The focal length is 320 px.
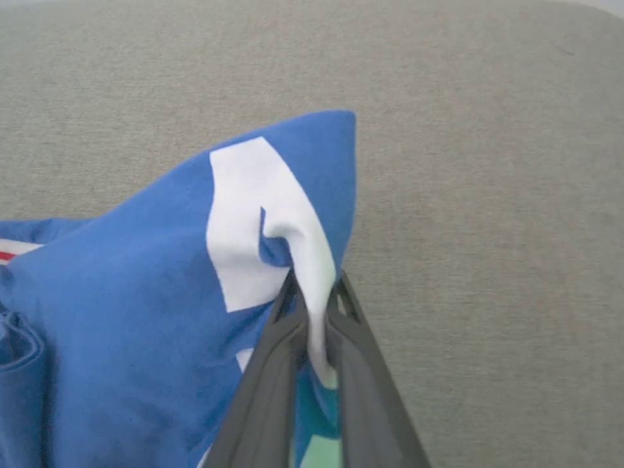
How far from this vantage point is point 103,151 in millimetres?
215

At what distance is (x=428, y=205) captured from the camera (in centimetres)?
19.6

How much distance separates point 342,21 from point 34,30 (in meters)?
0.288

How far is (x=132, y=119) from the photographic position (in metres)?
0.226

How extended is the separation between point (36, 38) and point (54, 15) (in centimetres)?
3.8

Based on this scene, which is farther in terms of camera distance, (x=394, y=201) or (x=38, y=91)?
(x=38, y=91)

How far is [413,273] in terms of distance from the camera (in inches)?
7.13

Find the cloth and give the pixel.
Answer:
[163,292]

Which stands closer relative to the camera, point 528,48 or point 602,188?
point 602,188

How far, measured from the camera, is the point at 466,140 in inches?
8.53

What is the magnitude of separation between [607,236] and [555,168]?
5.2 cm

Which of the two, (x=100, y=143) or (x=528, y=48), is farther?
(x=528, y=48)

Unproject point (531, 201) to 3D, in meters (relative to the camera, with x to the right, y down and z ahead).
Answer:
(0.138, -0.021, 0.198)

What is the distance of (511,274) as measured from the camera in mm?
181

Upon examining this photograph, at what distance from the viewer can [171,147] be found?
0.704ft

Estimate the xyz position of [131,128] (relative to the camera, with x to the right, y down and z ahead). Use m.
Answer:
(-0.126, -0.074, 0.223)

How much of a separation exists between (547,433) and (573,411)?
0.019 meters

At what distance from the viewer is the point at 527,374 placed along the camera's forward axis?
0.164 meters
